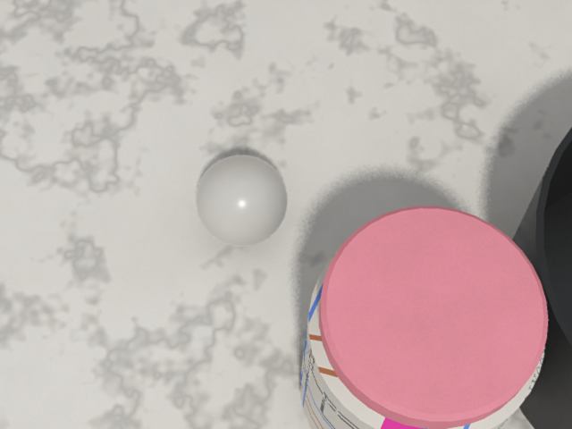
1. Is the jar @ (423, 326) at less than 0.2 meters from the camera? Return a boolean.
False
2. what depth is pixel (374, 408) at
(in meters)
0.368 meters
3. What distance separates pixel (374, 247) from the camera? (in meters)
0.382 meters
